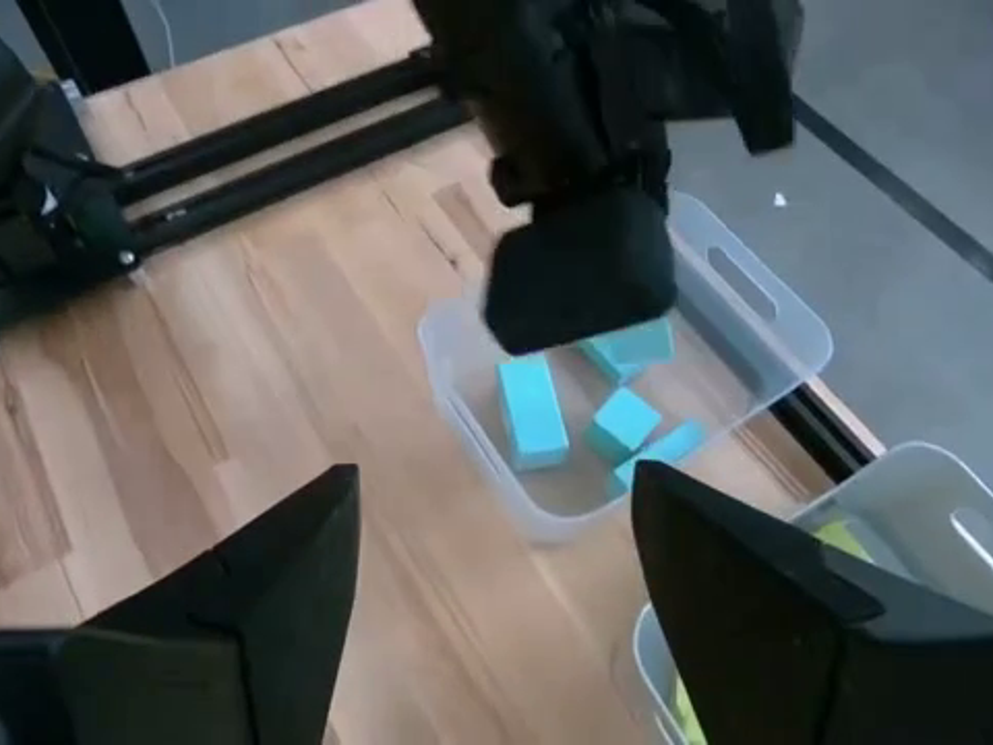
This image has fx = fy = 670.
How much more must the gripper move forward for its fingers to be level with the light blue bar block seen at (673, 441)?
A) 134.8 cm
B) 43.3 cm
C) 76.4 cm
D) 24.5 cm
D
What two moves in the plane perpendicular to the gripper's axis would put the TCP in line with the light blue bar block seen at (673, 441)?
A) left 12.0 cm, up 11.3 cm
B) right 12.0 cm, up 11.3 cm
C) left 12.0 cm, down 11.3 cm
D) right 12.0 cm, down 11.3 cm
D
